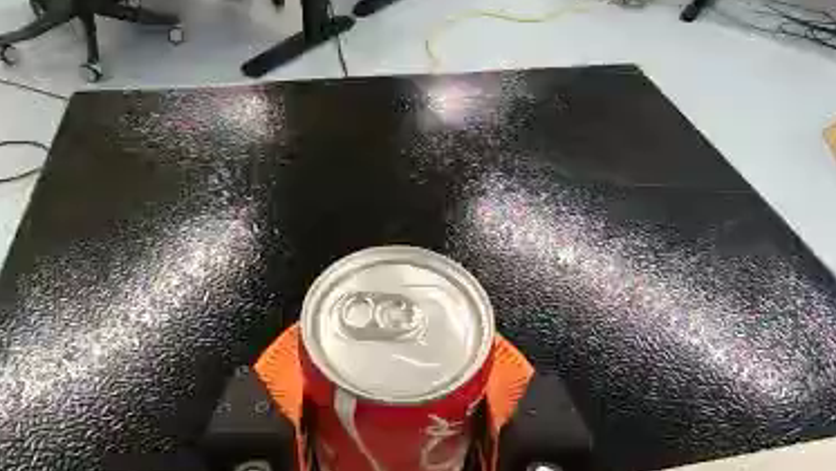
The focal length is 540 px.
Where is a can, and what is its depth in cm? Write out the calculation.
Location: (397, 321)
Opposite edges: (305, 390), (482, 390)
Size in the image = 482 - 305 = 177 px
Real size ≈ 5.0 cm
Depth = focal length · real size / size in the image = 540 · 5.0 / 177 = 15.3 cm
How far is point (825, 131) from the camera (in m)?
1.954
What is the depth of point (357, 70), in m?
2.036
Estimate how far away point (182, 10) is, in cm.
230.3
